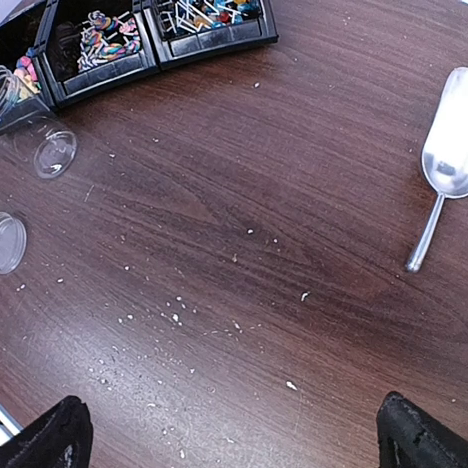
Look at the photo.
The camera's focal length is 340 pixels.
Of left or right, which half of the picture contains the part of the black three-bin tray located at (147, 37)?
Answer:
Left
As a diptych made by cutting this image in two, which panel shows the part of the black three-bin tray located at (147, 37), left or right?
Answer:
Left
